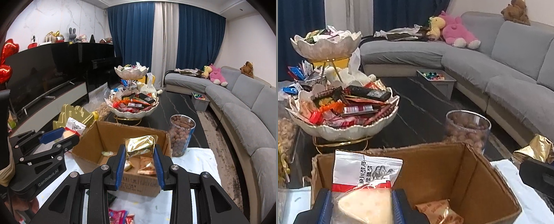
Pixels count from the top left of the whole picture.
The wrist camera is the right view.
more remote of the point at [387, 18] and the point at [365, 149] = The point at [387, 18].
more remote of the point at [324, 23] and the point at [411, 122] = The point at [324, 23].
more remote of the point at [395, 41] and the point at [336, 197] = The point at [395, 41].
